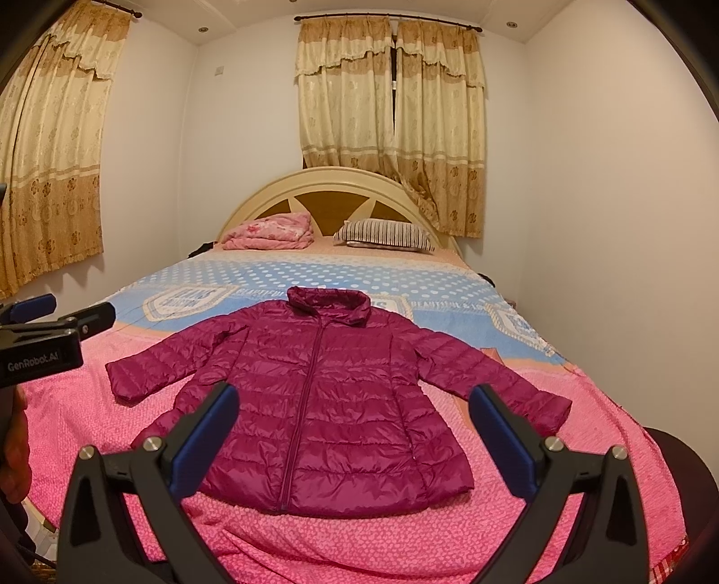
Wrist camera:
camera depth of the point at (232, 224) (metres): 2.1
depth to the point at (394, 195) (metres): 1.9
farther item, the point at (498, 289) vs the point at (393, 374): point at (498, 289)
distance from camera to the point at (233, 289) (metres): 0.9
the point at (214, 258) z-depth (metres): 1.4
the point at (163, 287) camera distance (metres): 0.9
